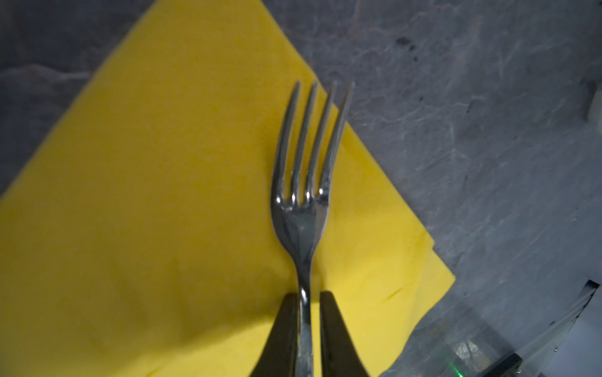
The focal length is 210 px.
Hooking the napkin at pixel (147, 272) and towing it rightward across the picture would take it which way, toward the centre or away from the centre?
toward the centre

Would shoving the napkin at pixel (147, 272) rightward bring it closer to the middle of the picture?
yes

